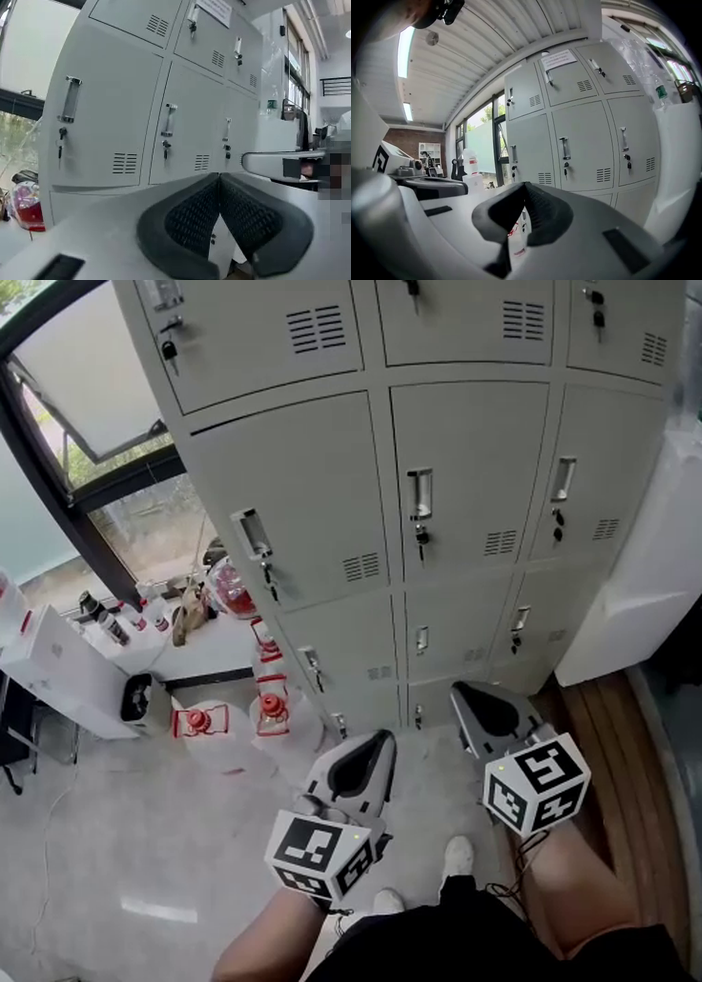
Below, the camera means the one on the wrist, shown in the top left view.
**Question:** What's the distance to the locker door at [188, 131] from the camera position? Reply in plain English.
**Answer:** About 52.6 centimeters.

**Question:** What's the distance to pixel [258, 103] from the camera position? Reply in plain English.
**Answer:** About 71.7 centimeters.

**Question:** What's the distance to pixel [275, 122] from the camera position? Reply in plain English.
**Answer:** About 73.0 centimeters.

